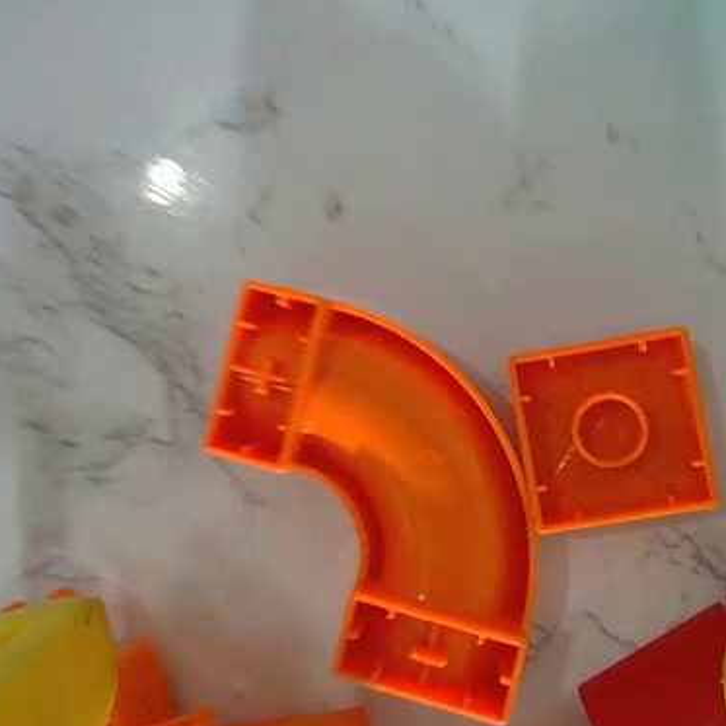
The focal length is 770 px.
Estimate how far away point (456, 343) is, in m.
0.150
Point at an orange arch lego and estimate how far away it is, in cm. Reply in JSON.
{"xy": [331, 394], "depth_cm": 13.7}
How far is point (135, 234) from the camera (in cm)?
15.7
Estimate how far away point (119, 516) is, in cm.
15.7
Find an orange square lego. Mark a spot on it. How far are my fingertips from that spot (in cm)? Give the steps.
Where the fingertips would meet: at (421, 642), depth ≈ 9.3 cm
Orange square lego: at (608, 409), depth ≈ 13.6 cm
Ahead = object depth - fingertip depth = 13.6 - 9.3 = 4.3 cm
Right of the fingertips ≈ 3.3 cm
Down from the fingertips ≈ -2.5 cm
Distance = sqrt(ahead^2 + right^2 + down^2) = sqrt(4.3^2 + 3.3^2 + (-2.5)^2) = 6.0 cm
